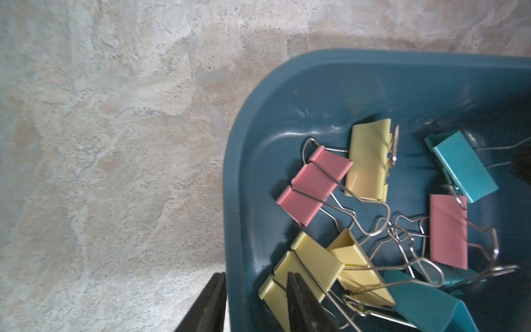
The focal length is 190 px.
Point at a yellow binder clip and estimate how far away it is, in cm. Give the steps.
Position in the image: (373, 141)
Opposite edges: (367, 199), (376, 121)
Apparent size = √((376 − 367)² + (199 − 121)²) = 79 px
Actual size ≈ 4.9 cm
Distance = focal length × actual size ÷ apparent size = 190 × 4.9 ÷ 79 = 11.8 cm
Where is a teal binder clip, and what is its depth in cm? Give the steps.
Position in the image: (467, 174)
Opposite edges: (444, 174), (475, 154)
Apparent size = √((475 − 444)² + (174 − 154)²) = 37 px
Actual size ≈ 2.9 cm
Distance = focal length × actual size ÷ apparent size = 190 × 2.9 ÷ 37 = 14.9 cm
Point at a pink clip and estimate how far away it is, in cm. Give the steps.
Position in the image: (312, 182)
Opposite edges: (290, 215), (335, 154)
Apparent size = √((335 − 290)² + (215 − 154)²) = 76 px
Actual size ≈ 5.0 cm
Distance = focal length × actual size ÷ apparent size = 190 × 5.0 ÷ 76 = 12.5 cm
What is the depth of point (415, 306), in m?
0.11
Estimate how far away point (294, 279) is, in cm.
8.8
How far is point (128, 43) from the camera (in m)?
0.11
